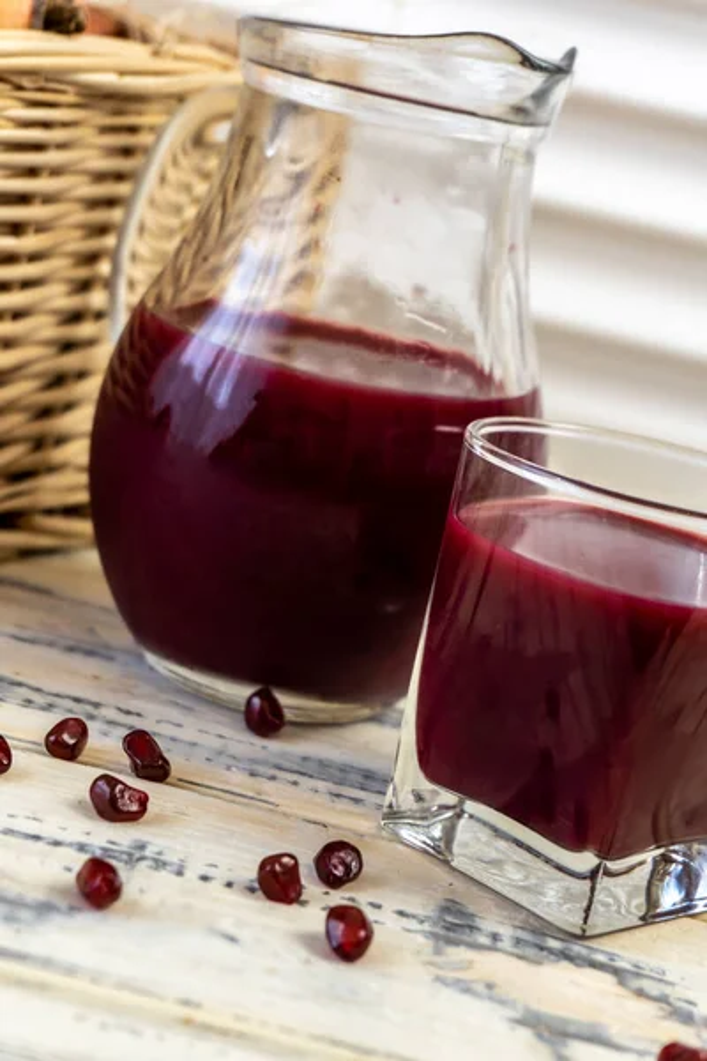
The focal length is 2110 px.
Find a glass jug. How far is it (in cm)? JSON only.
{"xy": [324, 365], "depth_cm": 47.9}
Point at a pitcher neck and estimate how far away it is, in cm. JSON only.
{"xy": [407, 75], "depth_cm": 46.7}
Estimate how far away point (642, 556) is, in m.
0.428
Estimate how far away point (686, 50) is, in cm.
65.9
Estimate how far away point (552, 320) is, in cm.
68.9
